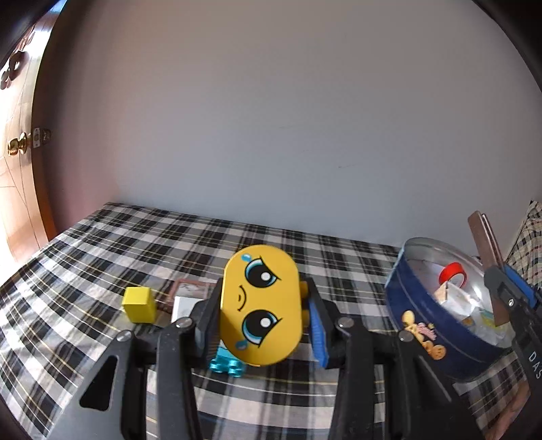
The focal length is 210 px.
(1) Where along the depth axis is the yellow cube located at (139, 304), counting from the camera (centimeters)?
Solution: 16.1
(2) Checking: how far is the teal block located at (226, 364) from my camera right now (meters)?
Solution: 0.136
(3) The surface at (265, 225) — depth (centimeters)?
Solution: 40.7
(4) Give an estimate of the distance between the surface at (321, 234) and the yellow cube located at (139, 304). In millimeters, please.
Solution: 340
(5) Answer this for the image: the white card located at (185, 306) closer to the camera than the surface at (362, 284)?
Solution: yep
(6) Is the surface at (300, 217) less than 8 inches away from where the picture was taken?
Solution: nope
